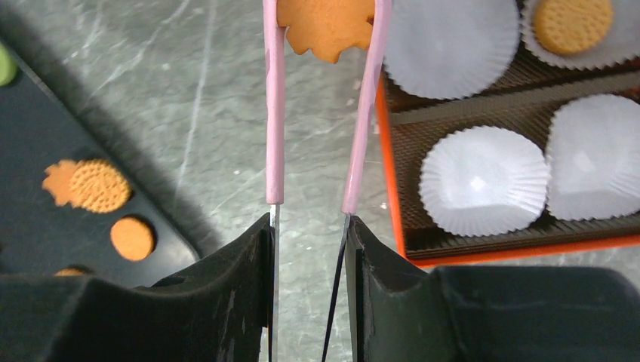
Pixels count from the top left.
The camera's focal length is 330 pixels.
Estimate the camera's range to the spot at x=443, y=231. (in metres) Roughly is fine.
About 0.26 m from the camera.
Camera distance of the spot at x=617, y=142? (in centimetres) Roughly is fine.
Depth: 25 cm.
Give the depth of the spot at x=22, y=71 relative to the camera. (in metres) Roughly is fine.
I'd estimate 0.29 m.
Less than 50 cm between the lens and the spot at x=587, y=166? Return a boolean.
true
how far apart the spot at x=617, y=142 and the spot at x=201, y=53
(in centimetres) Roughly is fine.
approx 34 cm
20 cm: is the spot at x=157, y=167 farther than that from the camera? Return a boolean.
true
